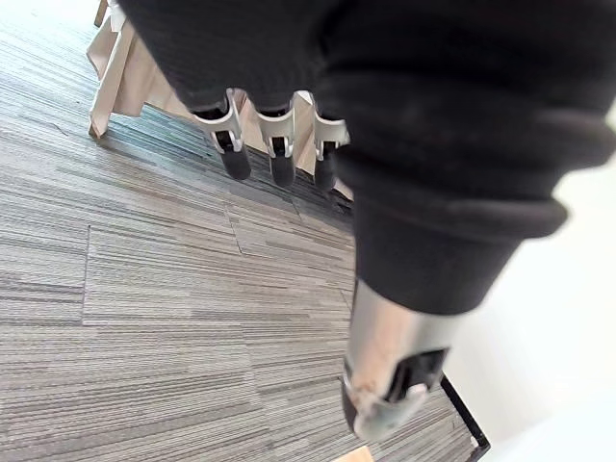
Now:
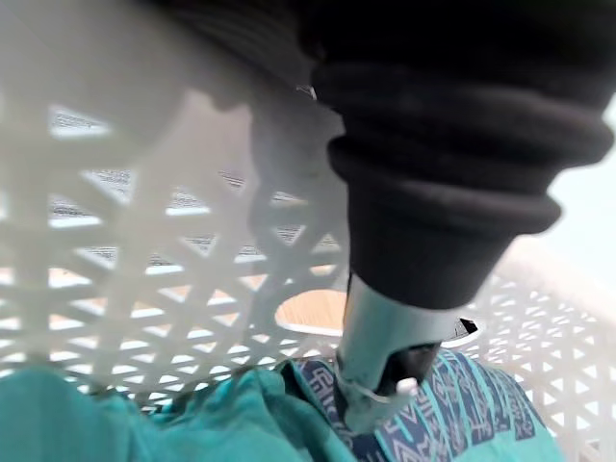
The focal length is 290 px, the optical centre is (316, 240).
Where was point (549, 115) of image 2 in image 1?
on the gripper
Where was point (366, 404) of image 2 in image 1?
on the gripper
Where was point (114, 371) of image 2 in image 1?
out of view
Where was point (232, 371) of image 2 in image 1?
out of view
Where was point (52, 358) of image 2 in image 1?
out of view
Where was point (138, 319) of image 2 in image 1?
out of view
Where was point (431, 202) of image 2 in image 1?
on the gripper
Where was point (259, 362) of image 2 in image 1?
out of view
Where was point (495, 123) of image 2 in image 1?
on the gripper
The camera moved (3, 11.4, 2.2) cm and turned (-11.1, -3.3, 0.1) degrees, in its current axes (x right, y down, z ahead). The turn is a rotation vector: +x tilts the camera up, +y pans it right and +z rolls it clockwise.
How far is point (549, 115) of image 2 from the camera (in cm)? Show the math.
Same point in image 1: it moves with the camera, so can't triangulate
Depth ≈ 4.4 cm
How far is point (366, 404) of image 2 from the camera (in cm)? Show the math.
Same point in image 1: it moves with the camera, so can't triangulate
Depth ≈ 9.4 cm
